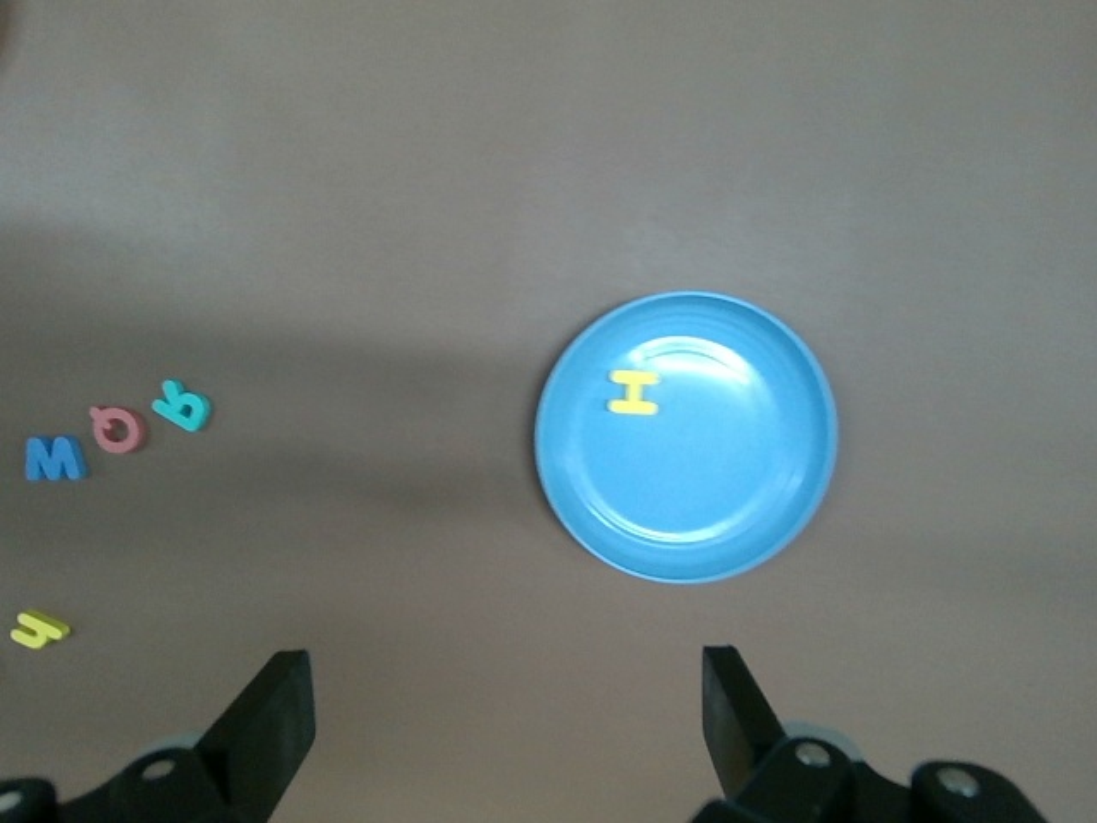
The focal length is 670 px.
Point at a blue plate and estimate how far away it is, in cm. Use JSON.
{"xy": [688, 438], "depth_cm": 45.8}
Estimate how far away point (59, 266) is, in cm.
45.9
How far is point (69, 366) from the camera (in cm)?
46.8
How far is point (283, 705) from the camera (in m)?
0.133
